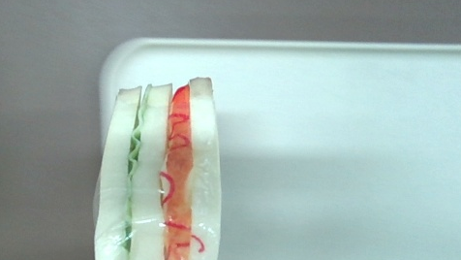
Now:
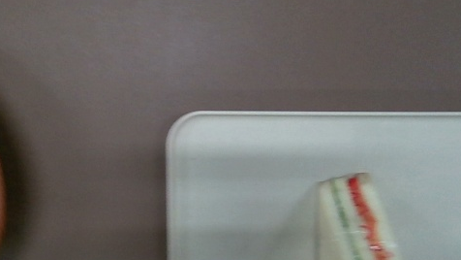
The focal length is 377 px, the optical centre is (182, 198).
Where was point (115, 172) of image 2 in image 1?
[38, 125]
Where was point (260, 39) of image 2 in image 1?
out of view
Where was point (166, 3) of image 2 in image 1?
out of view
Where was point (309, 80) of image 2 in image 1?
[290, 0]
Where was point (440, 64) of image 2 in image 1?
out of view
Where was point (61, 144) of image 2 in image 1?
out of view
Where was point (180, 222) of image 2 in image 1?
hidden
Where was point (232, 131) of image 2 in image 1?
[191, 70]
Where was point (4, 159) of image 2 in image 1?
out of view
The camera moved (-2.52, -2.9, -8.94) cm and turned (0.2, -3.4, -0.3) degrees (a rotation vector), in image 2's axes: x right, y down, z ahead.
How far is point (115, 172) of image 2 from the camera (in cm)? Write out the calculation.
Match in image 1: (38, 125)
Lens distortion: small
Without the rotation = (38, 125) rotated by (-0.2, 3.4, 0.3) degrees = (64, 127)
Parallax in x = 64 − 115 = -51 px
Pixels from centre = 64 − 182 = -118 px
Depth = (focal length × move right − pixels from centre × move ahead) / parallax = (377 × (-2.52) − (-118) × (-8.94)) / (-51) = (-950.04 − 1054.92) / (-51) = -2004.96 / (-51) = 39.3 cm
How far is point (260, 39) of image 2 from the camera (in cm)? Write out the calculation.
Match in image 1: out of view, so can't triangulate
Depth by eye ≈ 34.5 cm
